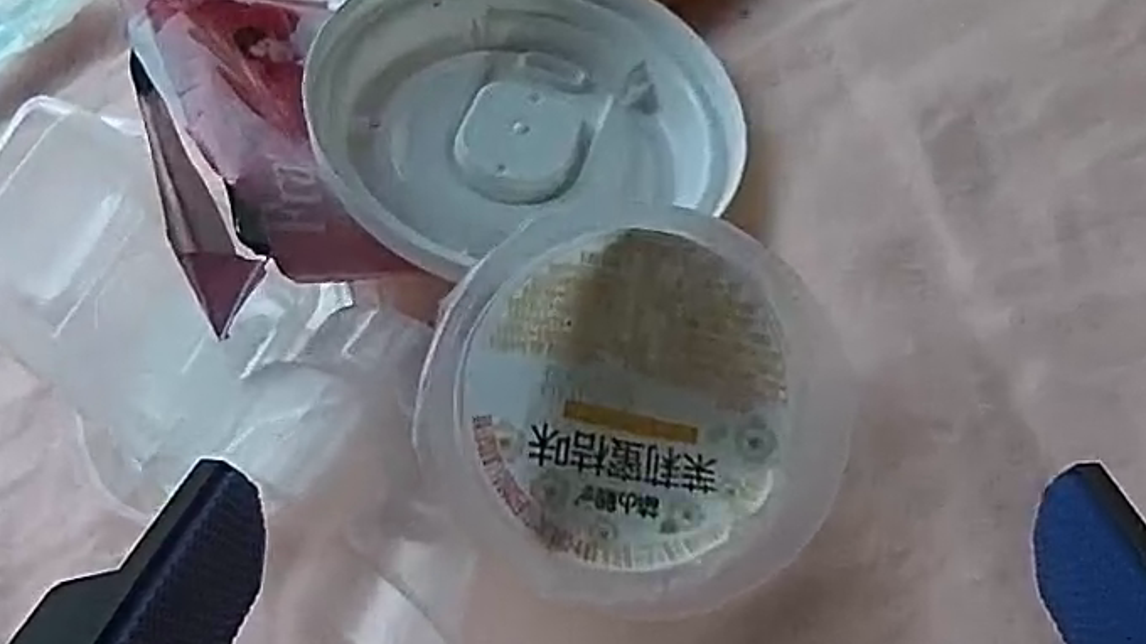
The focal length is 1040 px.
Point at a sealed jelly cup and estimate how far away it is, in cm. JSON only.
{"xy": [631, 407], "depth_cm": 17.0}
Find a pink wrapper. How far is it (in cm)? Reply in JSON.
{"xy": [238, 147], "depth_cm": 20.6}
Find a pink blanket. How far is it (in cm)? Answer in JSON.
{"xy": [1064, 198], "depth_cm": 20.5}
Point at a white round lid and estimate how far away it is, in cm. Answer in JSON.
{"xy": [521, 128], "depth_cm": 22.8}
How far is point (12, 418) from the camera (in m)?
0.260
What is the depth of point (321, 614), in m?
0.199
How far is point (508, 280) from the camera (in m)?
0.173
